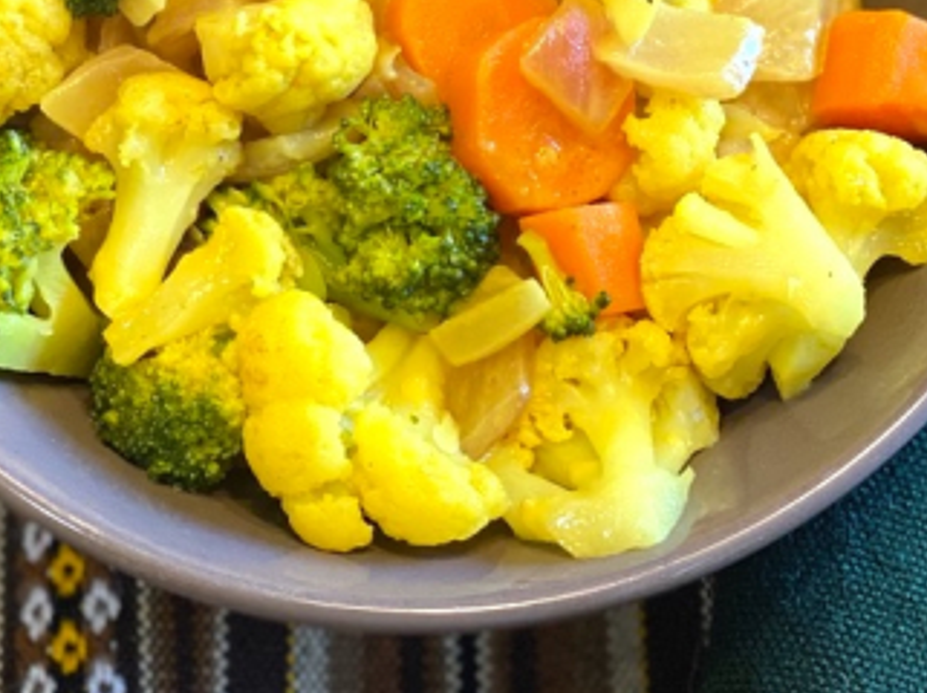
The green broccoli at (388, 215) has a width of 2.9 centimeters.
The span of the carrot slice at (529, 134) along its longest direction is 2.5 centimeters.
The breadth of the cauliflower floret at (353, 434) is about 2.9 centimeters.
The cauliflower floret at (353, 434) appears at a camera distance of 34.3 centimeters.
